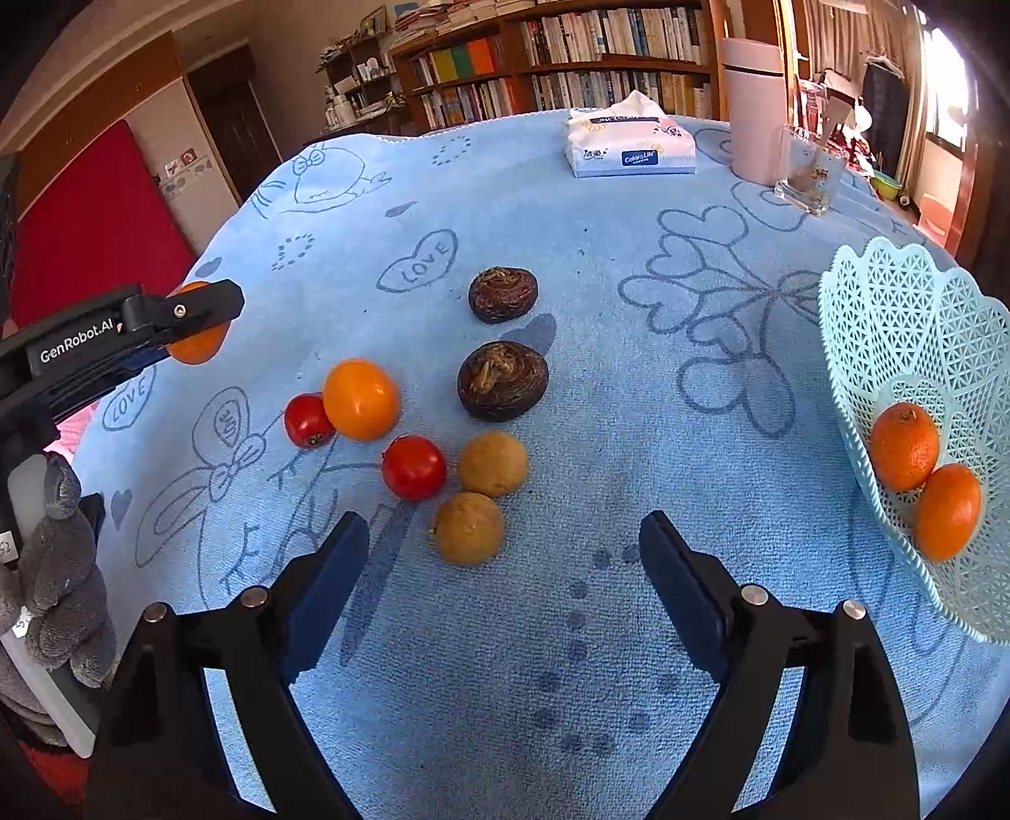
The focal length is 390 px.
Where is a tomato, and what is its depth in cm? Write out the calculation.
Location: (411, 462)
Endpoints: (390, 445), (437, 492)
Span in the image = sqrt((437 - 390)^2 + (492 - 445)^2) = 66 px
Real span ≈ 2.8 cm
Distance = focal length * real span / span in the image = 390 * 2.8 / 66 = 16.5 cm
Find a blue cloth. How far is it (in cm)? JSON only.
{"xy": [528, 684], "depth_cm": 10.5}
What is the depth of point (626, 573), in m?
0.125
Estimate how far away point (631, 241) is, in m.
0.239
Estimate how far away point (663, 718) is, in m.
0.087
